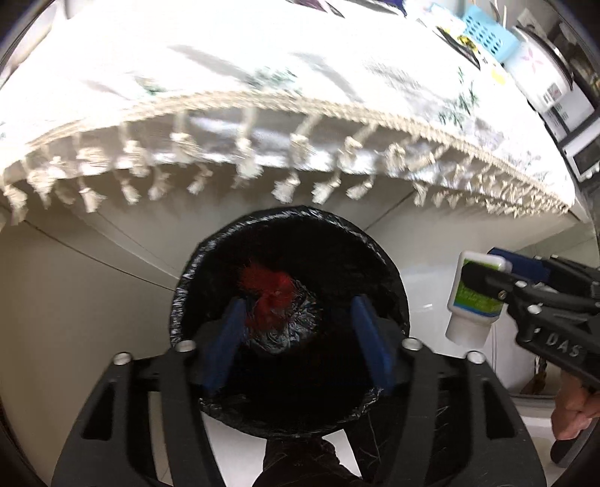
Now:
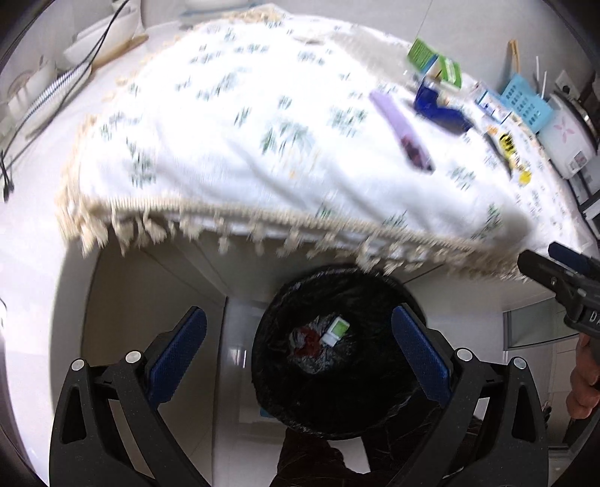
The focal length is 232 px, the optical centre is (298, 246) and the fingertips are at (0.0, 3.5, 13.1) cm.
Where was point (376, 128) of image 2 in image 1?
out of view
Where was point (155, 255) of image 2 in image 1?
[52, 232]
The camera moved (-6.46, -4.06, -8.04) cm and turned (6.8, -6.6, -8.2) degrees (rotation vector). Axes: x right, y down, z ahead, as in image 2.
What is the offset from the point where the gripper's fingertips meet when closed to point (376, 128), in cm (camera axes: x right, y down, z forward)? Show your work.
Match in image 1: out of view, so can't triangulate
Estimated depth ~ 16.7 cm
Right of the camera ~ 6.6 cm
Down from the camera ~ -9.8 cm
From the fingertips = (right, down, depth) - fingertips = (6.6, -9.8, 16.7) - (0.0, 3.5, 13.1) = (6.6, -13.3, 3.6) cm
If I closed now, would that point be between the fingertips? no
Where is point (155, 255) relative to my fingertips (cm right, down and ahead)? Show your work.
Match in image 1: (52, 232)
Lens distortion: too large to triangulate
Estimated depth ~ 28.2 cm
Right of the camera ~ -20.1 cm
Down from the camera ~ 1.3 cm
From the fingertips = (right, down, depth) - fingertips = (-20.1, 1.3, 28.2) - (0.0, 3.5, 13.1) = (-20.1, -2.2, 15.1) cm
If I closed now, would that point be between the fingertips? no
